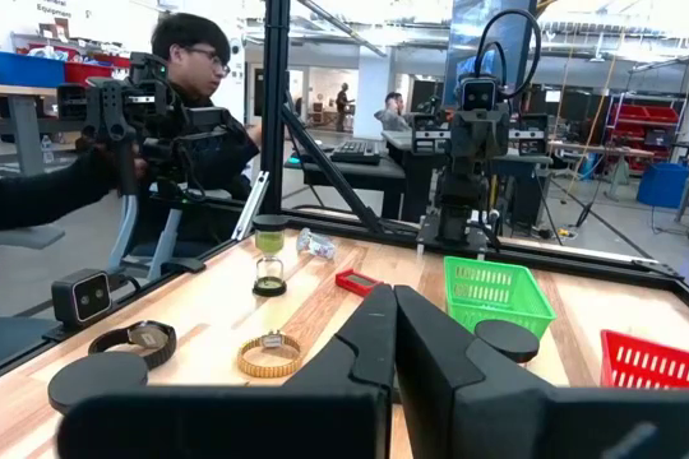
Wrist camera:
* **the red basket near (x=643, y=365) lateral position vs fingertips:** right: 27.1cm
* **offset from gripper axis to the round black disc near (x=502, y=333):** right: 10.0cm, then down: 12.4cm
* **Image-frame vertical shift to point the gripper at the red basket near (x=643, y=365):** down
